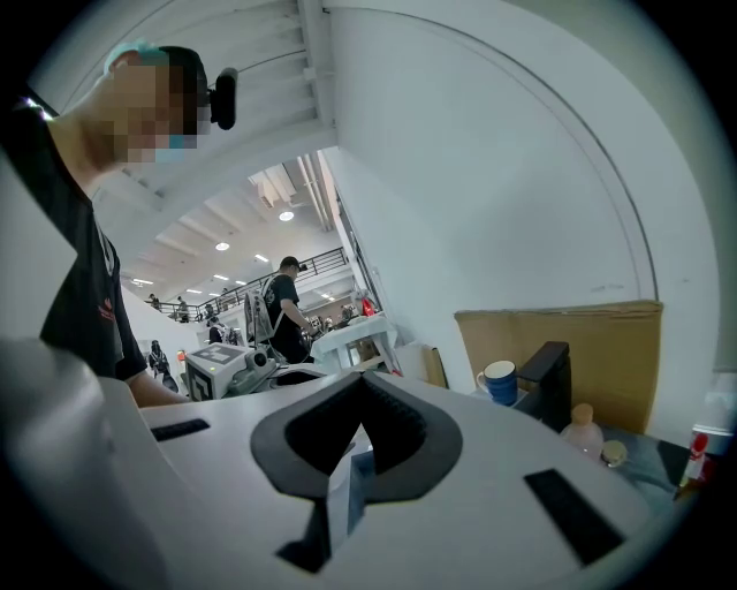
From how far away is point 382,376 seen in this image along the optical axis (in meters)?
0.096

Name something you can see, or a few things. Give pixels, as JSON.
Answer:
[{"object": "faucet", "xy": [544, 385]}, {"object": "bottle", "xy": [584, 430]}]

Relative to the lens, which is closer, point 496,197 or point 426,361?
point 496,197

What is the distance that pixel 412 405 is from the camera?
0.068 m

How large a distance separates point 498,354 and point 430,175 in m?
0.607

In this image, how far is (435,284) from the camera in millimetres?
758

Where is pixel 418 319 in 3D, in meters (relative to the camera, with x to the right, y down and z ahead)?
(0.357, 0.201, 1.163)

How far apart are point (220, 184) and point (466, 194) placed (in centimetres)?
206.6

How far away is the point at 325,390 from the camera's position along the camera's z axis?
0.266ft

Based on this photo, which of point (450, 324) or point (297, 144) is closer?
point (450, 324)

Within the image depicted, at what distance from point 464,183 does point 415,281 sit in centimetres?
66.1

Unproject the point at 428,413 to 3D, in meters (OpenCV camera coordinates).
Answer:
(0.026, 0.051, 0.062)

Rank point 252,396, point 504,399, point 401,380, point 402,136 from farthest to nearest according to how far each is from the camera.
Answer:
point 402,136, point 504,399, point 401,380, point 252,396

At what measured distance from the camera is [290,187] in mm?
4736

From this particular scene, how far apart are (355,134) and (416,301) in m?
1.207

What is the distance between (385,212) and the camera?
1.050 m

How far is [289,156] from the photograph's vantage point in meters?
1.325

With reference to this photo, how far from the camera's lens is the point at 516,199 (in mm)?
266
